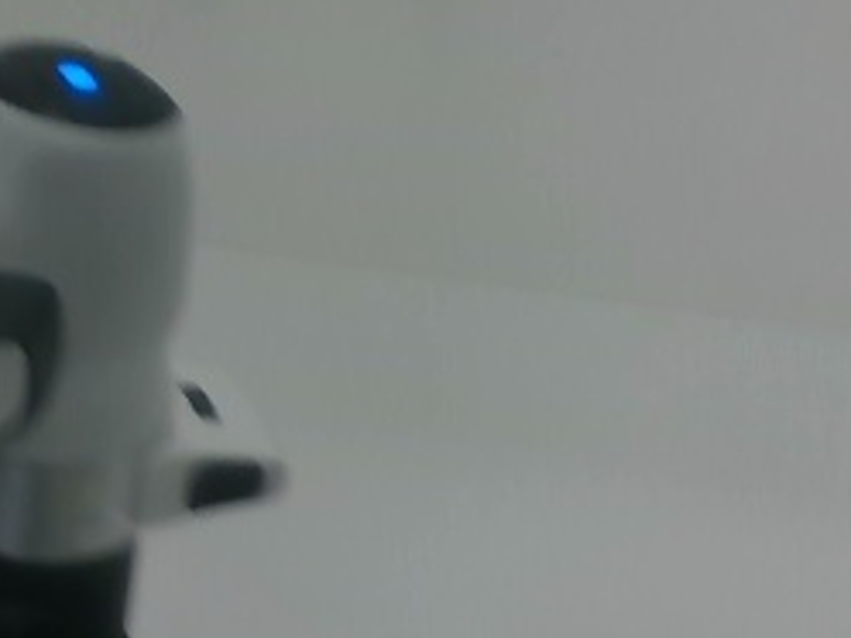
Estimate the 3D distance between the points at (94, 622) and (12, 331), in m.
0.168
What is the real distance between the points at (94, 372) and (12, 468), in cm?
4.8
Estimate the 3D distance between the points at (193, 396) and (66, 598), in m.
0.088
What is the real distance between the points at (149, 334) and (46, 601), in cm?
12.0
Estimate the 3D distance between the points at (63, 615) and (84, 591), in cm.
1.2
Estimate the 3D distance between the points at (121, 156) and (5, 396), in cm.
8.5
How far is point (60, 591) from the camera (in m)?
0.764
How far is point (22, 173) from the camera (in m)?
0.651
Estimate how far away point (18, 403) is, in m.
0.673
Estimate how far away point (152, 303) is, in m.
0.698
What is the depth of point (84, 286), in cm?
67.7
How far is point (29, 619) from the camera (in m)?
0.770
